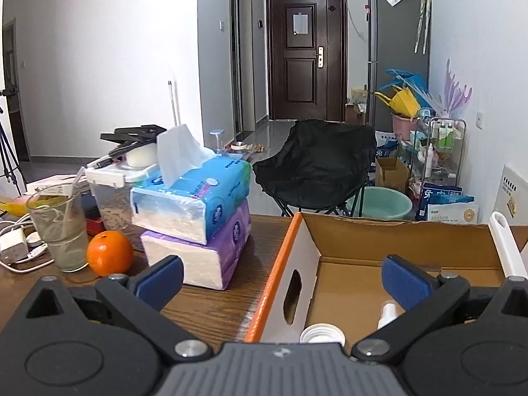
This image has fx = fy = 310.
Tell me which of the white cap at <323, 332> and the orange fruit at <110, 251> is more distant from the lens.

the orange fruit

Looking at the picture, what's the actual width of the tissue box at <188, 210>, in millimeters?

around 80 mm

